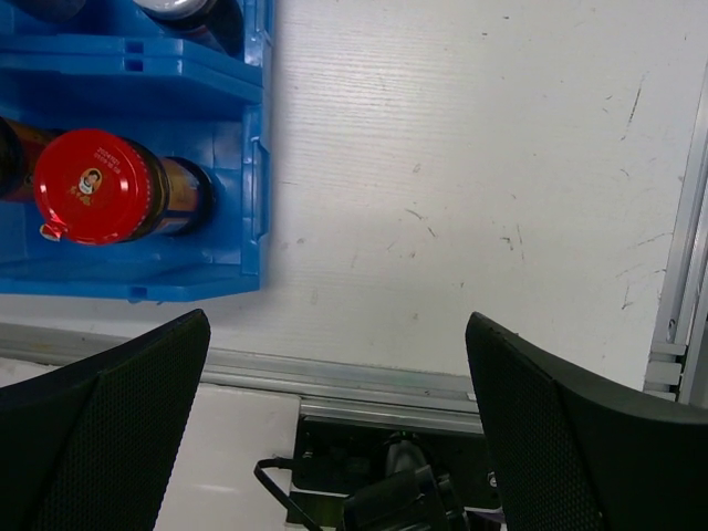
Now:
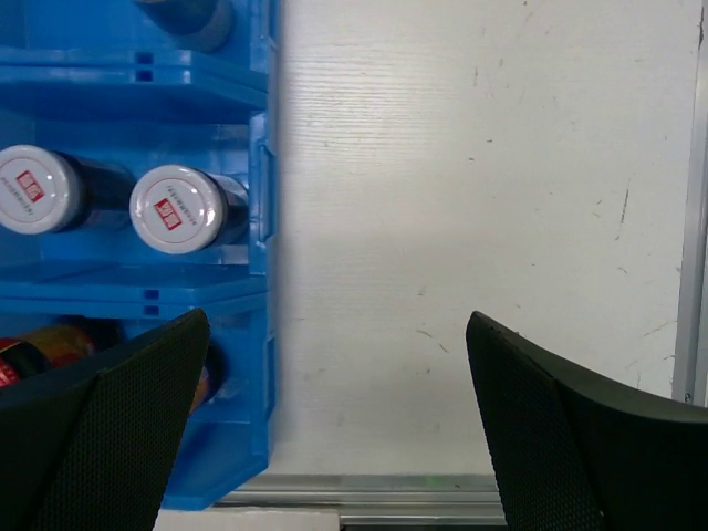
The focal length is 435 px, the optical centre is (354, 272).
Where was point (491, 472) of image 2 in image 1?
[463, 379]
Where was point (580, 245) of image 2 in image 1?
[584, 140]
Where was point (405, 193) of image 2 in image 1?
[411, 61]
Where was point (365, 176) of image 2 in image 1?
[371, 38]
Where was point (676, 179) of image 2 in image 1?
[689, 82]
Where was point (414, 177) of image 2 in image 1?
[422, 46]
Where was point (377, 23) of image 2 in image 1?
out of view
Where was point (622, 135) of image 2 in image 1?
[640, 28]
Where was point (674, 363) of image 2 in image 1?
[664, 278]
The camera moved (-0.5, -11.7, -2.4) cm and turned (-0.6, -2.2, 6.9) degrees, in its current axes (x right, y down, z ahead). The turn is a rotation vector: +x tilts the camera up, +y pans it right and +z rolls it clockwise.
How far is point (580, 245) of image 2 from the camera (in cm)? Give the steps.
Match in image 1: (584, 140)
Lens distortion: small
With the camera's turn undone = (584, 140) rotated by (0.6, 2.2, -6.9) degrees = (588, 104)
Shift in y = 104 - 245 = -141 px
Pixels from centre = 104 - 272 = -168 px
Depth = (focal length * move down - pixels from centre * move ahead) / shift = (435 * (-11.7) - (-168) * (-2.4)) / (-141) = (-5089.5 - 403.2) / (-141) = -5492.7 / (-141) = 39.0 cm
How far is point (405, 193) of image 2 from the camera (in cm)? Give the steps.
Match in image 1: (411, 61)
Lens distortion: small
With the camera's turn undone = (411, 61) rotated by (0.6, 2.2, -6.9) degrees = (402, 48)
Shift in y = 48 - 193 = -145 px
Pixels from centre = 48 - 272 = -224 px
Depth = (focal length * move down - pixels from centre * move ahead) / shift = (435 * (-11.7) - (-224) * (-2.4)) / (-145) = (-5089.5 - 537.6) / (-145) = -5627.1 / (-145) = 38.8 cm
